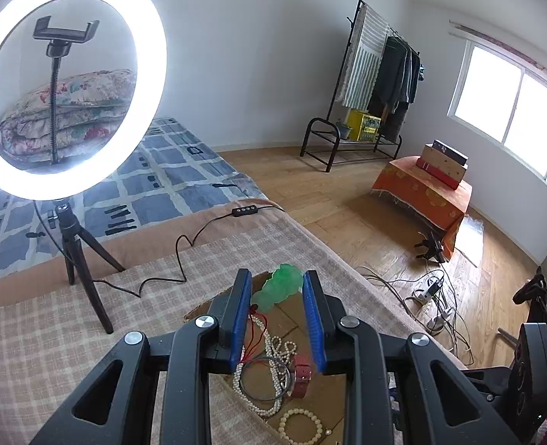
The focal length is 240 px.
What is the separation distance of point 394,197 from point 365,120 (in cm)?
84.1

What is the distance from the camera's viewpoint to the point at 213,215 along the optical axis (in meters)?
0.57

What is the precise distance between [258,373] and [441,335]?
2.996 feet

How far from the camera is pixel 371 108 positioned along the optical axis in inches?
84.97

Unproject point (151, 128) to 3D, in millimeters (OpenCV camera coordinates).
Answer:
(-656, -495, 1081)

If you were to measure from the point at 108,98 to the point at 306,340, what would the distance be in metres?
1.00

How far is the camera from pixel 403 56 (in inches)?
60.48

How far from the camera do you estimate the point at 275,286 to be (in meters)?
0.12

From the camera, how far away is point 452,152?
143.4 cm

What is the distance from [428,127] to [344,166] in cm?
163.0

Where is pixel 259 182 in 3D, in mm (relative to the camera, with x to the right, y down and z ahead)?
(-87, -252, 1492)

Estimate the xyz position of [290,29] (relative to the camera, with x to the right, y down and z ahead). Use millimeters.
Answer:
(132, -1511, 1407)

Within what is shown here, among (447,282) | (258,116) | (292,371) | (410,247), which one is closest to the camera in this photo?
(292,371)

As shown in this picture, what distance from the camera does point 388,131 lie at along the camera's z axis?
7.192 feet

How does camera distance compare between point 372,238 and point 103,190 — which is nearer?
point 103,190

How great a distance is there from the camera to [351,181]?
1.82m

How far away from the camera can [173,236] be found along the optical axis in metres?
0.48

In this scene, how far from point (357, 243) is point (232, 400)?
41.49 inches

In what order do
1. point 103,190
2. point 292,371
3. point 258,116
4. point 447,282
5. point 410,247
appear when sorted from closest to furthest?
point 292,371
point 103,190
point 447,282
point 410,247
point 258,116

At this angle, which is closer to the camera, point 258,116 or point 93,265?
point 93,265

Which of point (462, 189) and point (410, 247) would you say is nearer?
point (410, 247)

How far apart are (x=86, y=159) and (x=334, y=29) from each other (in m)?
2.35

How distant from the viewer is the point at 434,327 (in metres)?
0.75
